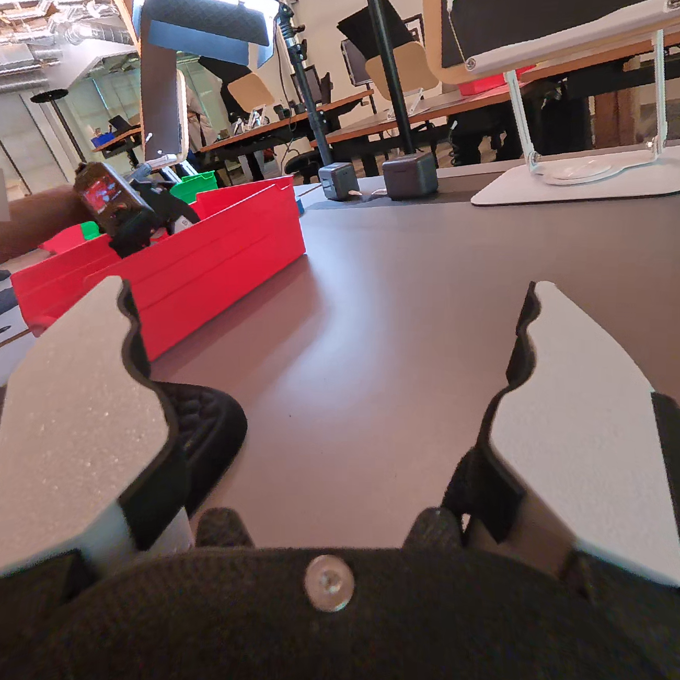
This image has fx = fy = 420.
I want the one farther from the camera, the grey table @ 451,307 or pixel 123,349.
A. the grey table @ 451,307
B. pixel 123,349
A

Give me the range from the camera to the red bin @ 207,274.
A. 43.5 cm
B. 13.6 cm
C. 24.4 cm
A

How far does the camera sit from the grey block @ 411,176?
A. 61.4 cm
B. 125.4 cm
A

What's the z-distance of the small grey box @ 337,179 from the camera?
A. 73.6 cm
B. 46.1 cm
A

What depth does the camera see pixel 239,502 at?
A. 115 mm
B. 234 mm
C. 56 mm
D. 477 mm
B

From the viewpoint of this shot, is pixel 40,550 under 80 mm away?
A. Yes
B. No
A

